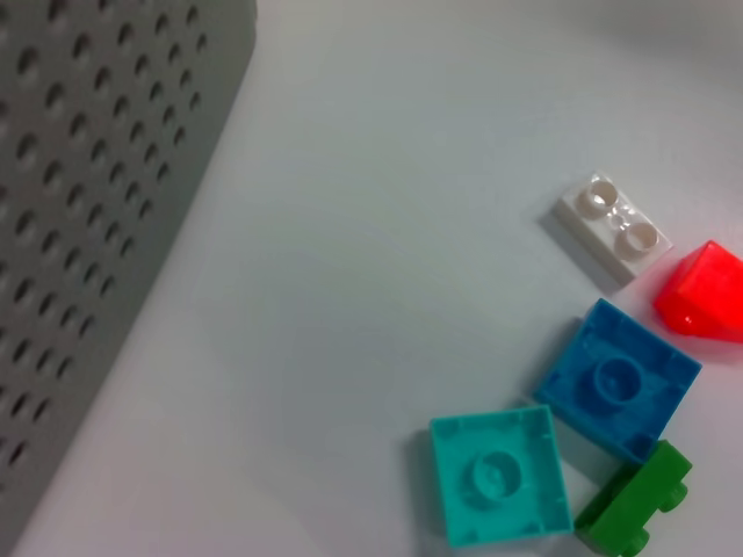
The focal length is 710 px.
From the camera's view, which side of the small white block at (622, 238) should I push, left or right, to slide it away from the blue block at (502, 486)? Left
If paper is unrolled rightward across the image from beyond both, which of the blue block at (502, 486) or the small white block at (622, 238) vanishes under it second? The small white block
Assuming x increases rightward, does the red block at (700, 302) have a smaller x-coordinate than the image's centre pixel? No
